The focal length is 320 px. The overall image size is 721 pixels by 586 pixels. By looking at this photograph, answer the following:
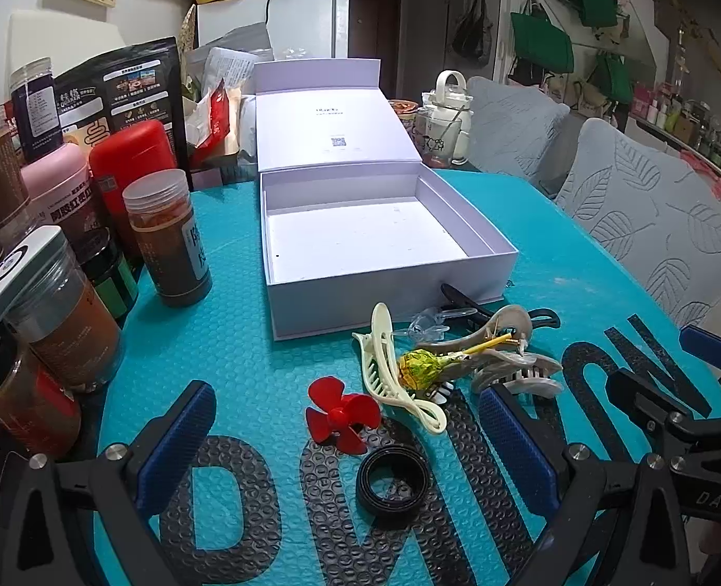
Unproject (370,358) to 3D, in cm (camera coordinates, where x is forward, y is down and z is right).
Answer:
(22.3, 4.6, 0.7)

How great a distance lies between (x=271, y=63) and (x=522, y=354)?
546 millimetres

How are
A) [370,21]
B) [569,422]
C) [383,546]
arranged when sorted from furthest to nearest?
[370,21]
[569,422]
[383,546]

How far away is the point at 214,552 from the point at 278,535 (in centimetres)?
4.2

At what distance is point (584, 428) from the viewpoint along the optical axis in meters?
0.20

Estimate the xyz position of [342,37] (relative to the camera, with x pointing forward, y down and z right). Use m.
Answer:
(0.821, -0.854, -0.049)

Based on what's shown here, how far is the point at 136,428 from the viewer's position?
0.582ft

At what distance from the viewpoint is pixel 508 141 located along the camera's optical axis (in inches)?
29.82

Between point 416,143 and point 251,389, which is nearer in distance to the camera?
point 251,389

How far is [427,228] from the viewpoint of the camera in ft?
1.27

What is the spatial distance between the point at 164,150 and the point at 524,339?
392 mm

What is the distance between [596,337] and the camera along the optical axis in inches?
10.55

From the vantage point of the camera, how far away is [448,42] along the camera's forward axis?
7.396ft

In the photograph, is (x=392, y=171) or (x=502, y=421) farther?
(x=392, y=171)

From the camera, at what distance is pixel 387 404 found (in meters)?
0.19

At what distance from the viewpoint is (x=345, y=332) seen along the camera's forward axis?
262 millimetres

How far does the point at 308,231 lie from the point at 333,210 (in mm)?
57

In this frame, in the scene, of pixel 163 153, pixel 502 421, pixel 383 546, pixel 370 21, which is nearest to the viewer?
pixel 502 421

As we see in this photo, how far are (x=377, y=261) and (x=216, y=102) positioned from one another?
371 mm

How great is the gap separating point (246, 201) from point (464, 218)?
28.9 cm

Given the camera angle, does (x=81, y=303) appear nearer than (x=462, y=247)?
Yes

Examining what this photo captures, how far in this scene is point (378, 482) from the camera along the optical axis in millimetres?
173

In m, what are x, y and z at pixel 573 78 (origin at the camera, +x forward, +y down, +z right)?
(1.523, -1.521, 1.562)
